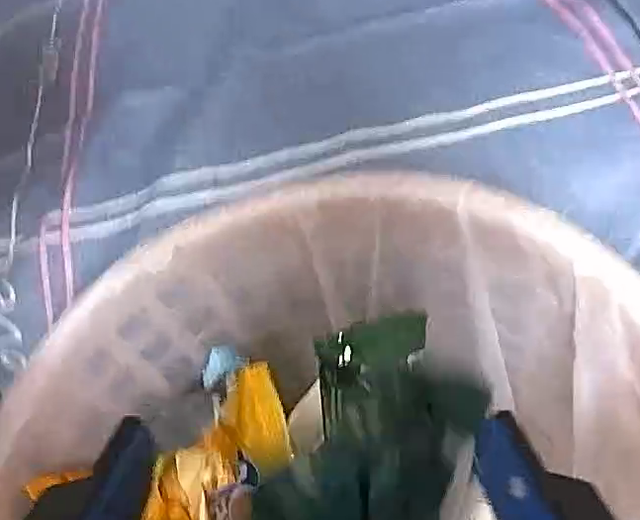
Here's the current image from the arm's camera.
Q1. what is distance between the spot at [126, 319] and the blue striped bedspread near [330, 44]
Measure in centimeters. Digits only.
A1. 21.4

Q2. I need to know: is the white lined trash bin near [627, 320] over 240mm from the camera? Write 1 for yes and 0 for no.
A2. 0

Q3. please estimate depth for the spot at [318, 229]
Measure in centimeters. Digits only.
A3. 25.2

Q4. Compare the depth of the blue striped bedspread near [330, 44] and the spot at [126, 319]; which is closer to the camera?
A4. spot at [126, 319]

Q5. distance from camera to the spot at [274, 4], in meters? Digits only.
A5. 0.405

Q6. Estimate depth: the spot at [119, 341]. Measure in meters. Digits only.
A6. 0.263

